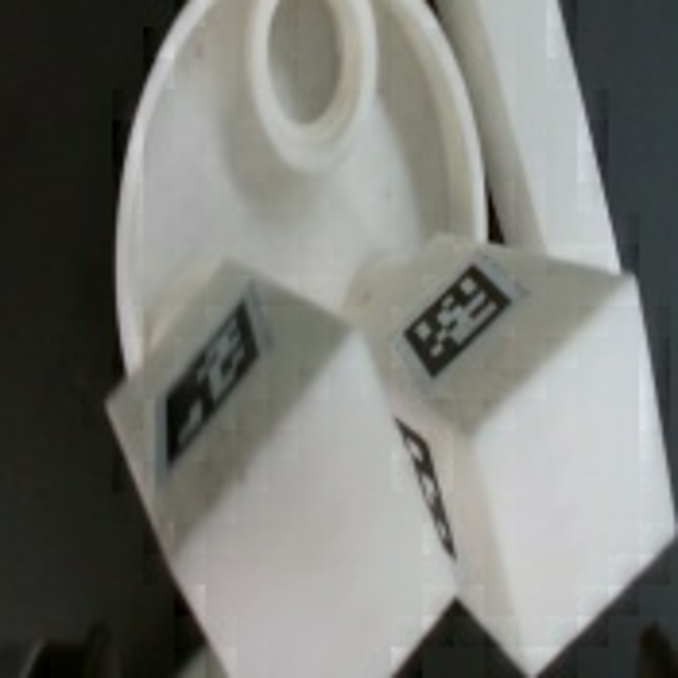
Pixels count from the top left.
Input: Measure how much further back point <315, 137> is relative to point <230, 470>.
(1) 3.1 in
(2) 11.1 in
(3) 5.9 in
Output: 1
Input: Measure how much further back point <110, 94> is relative to point <339, 590>.
(1) 1.8 in
(2) 3.0 in
Output: 2
Input: Measure how much further back point <497, 552> is relative to point <187, 583>.
(1) 1.0 in
(2) 1.6 in
(3) 2.5 in
Output: 1
Input: Distance between point <110, 94> and point <339, 590> please
(1) 1.8 in
(2) 4.6 in
(3) 2.9 in
(4) 7.4 in
Output: 2
